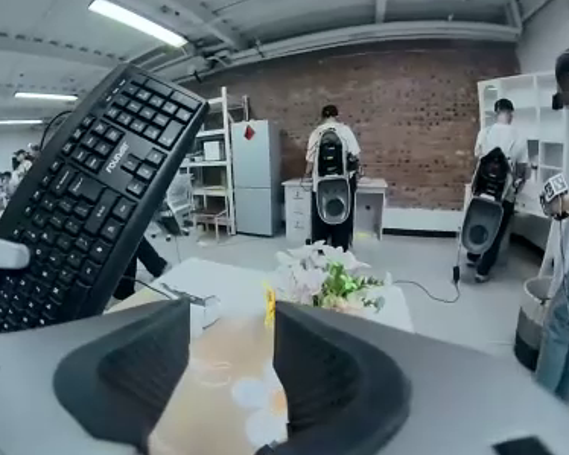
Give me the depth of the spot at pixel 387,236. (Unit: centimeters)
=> Approx. 313.6 cm
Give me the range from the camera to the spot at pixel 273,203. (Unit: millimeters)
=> Approx. 3087 mm
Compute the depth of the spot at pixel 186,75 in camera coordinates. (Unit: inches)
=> Approx. 126.0 in
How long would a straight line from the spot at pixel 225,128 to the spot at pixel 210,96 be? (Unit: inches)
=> Approx. 46.6 in
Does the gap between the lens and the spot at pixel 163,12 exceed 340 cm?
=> No
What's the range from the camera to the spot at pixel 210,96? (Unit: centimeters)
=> Approx. 334.2 cm
